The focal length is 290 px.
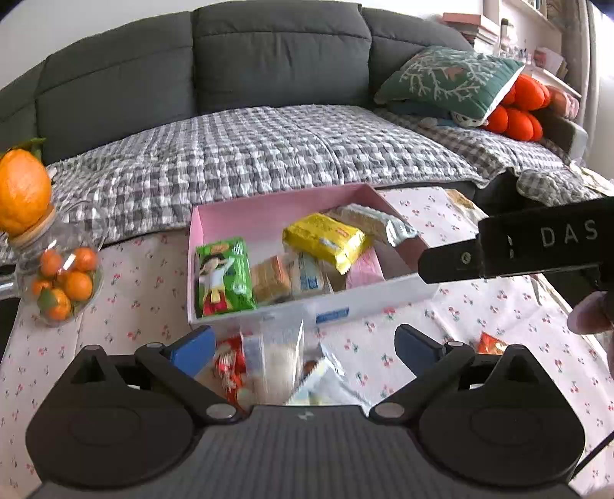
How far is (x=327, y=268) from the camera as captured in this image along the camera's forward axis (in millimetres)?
293

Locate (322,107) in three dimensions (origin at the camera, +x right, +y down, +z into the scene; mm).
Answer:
(53, -455, 762)

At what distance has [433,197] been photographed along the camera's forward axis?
0.453 meters

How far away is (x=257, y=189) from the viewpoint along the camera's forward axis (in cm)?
39.9

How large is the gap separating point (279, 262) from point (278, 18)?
2.833ft

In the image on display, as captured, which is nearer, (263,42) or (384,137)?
(384,137)

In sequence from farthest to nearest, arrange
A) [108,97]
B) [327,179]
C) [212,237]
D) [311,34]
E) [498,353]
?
[311,34], [108,97], [327,179], [212,237], [498,353]

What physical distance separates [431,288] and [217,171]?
0.332 meters

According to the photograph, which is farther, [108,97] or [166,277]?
[108,97]

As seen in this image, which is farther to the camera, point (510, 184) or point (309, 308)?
point (510, 184)

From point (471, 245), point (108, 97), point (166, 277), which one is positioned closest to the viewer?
point (471, 245)

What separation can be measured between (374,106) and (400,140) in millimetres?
437

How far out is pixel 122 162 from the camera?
1.426ft

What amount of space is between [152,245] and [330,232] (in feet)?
0.808

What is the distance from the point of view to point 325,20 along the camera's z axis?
2.290 feet

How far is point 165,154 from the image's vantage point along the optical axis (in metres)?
0.451

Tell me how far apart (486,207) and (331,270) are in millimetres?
495

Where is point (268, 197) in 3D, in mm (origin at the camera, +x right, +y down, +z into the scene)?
(-48, -86, 376)

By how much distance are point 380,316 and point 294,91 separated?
2.424 feet

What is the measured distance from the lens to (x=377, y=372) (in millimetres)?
228

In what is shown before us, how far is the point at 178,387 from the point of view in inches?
2.68

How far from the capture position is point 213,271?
26.2 centimetres

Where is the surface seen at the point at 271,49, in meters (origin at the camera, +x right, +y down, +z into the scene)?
(-0.097, -0.635, 0.682)
